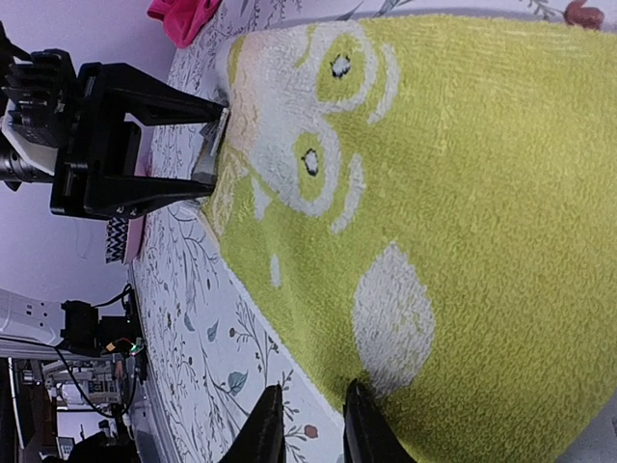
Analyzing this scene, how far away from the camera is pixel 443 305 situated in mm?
69

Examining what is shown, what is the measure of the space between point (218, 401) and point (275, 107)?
18.9 centimetres

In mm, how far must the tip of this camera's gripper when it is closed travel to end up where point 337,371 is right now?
11

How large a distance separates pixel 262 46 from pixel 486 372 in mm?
155

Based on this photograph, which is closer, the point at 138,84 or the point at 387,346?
the point at 387,346

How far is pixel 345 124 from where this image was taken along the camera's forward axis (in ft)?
0.319

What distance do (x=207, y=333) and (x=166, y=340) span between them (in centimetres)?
14.8

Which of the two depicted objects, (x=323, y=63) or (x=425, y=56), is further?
(x=323, y=63)

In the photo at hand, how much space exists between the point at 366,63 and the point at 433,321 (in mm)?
76

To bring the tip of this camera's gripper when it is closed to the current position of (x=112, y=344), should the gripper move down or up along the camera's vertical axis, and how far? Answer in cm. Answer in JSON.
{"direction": "down", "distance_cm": 13.1}

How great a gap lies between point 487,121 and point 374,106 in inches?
1.39

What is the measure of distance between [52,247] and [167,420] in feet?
1.586

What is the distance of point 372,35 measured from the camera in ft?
0.291

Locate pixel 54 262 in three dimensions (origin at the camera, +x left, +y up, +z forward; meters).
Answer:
(0.566, -0.074, 0.574)

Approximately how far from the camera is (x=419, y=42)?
0.250 feet

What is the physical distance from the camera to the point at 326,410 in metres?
0.112

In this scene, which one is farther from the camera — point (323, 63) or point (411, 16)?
point (323, 63)

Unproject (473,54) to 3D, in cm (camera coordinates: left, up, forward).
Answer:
(-3.9, 4.2, 6.4)

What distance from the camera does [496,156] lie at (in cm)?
6.1

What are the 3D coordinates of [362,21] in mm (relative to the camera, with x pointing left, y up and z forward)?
(-17, 68, 92)

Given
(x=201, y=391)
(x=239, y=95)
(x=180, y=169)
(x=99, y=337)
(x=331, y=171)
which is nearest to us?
(x=331, y=171)

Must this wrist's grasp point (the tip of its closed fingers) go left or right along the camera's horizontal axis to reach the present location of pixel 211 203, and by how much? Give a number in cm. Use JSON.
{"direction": "left", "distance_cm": 6.1}

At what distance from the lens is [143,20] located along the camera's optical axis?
487 millimetres

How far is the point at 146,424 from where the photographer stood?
46.9 cm

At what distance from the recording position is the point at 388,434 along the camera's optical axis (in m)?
0.063

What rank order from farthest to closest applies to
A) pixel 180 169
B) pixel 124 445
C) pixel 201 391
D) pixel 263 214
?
pixel 124 445 > pixel 180 169 > pixel 201 391 > pixel 263 214

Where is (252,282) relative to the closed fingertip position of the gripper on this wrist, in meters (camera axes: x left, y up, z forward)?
(0.027, 0.029, 0.049)
